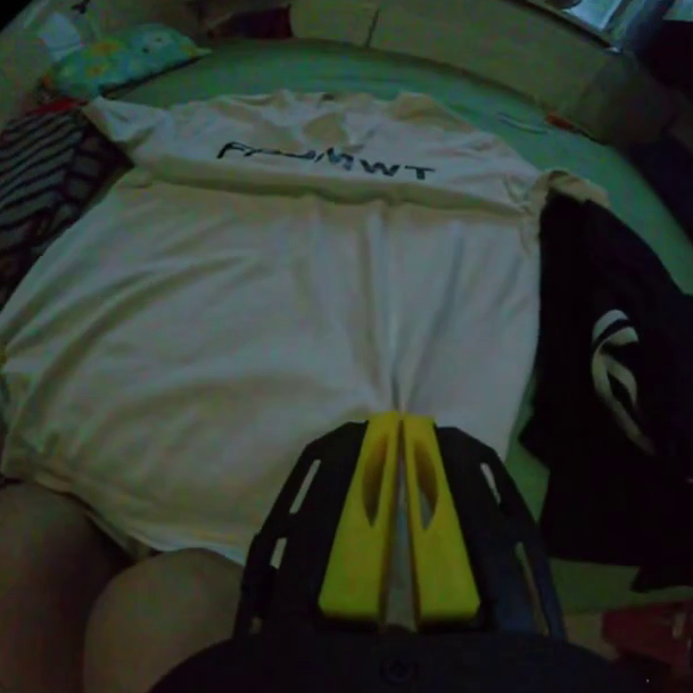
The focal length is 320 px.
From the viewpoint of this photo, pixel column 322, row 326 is 29.5 centimeters away.
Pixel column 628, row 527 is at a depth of 20.0 centimeters.
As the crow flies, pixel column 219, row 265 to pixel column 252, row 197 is 12.5 centimeters.
